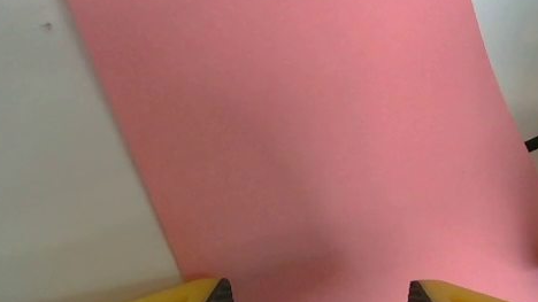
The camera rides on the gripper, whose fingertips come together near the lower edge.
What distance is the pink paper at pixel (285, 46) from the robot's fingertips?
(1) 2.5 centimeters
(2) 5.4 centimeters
(2)
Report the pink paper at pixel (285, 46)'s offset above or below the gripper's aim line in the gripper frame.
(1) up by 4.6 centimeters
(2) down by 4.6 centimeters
(1)
